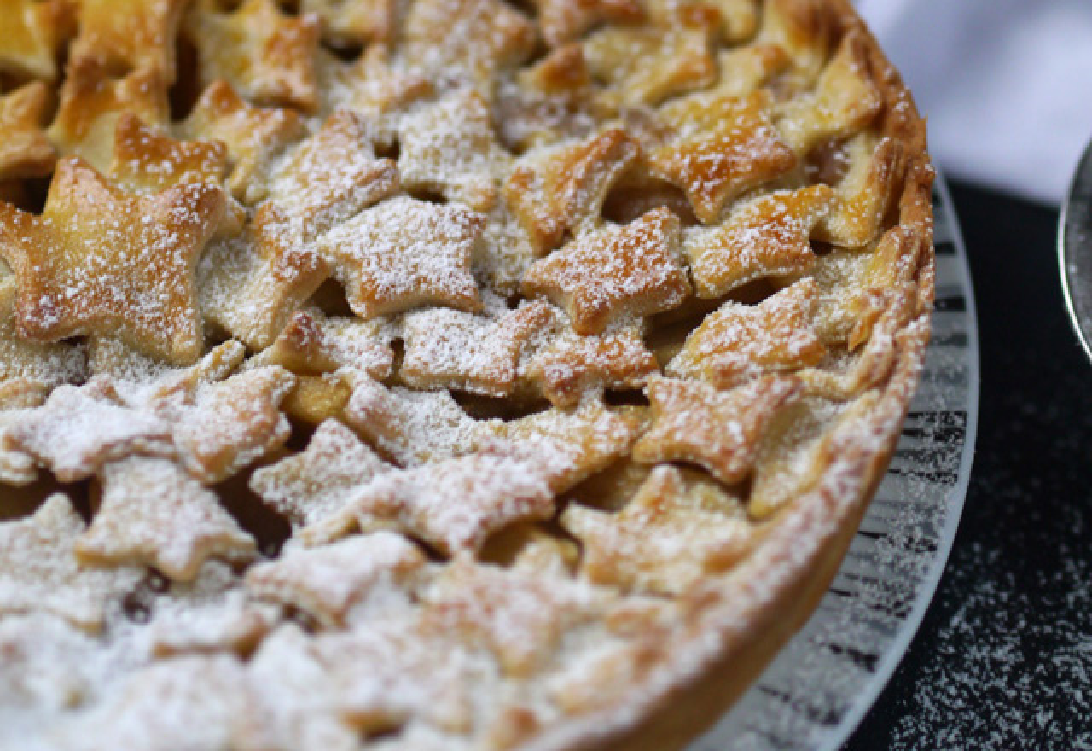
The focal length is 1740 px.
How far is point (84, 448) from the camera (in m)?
0.362
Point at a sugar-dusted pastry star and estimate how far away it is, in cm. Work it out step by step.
Pixel: (456, 499)
Endpoints: (323, 523), (548, 487)
Span in pixels = sqrt((548 - 323)^2 + (523 - 487)^2) = 228 px
Physical span ≈ 4.7 cm
Distance from the camera = focal length * physical span / span in pixels = 1740 * 4.7 / 228 = 35.9 cm
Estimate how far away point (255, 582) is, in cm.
34.7
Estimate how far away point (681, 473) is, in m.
0.366
